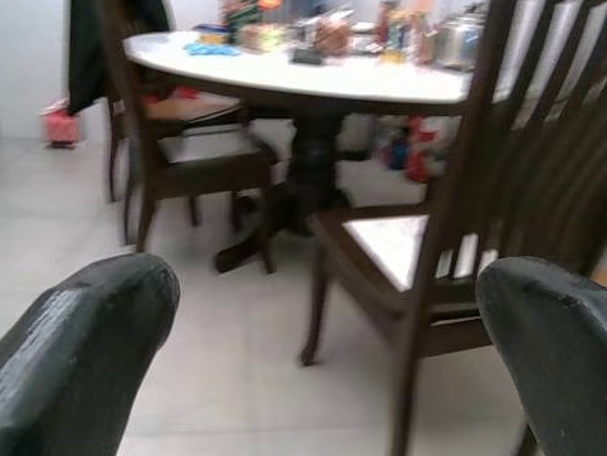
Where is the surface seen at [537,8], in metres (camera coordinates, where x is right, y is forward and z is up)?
(0.249, 0.545, 0.234)

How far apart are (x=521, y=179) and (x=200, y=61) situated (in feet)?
2.765

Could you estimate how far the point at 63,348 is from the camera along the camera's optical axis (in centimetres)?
6.6

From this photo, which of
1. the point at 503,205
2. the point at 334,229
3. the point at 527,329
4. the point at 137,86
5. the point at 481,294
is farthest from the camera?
the point at 137,86

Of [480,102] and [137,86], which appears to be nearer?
[480,102]

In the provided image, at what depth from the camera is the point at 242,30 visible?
1494 mm

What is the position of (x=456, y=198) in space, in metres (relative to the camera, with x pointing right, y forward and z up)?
(0.195, 0.653, 0.038)

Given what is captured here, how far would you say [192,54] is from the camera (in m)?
1.295

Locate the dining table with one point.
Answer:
(311, 74)

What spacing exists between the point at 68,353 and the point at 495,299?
78mm

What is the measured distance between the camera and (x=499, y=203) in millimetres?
688

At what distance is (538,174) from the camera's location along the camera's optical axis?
67.7cm

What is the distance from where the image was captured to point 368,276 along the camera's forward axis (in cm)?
87.7

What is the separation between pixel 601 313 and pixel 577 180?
0.730 m

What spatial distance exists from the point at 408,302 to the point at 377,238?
25.6 cm

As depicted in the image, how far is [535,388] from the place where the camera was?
8.7cm

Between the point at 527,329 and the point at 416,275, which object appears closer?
the point at 527,329

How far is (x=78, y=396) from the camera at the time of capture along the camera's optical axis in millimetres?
71
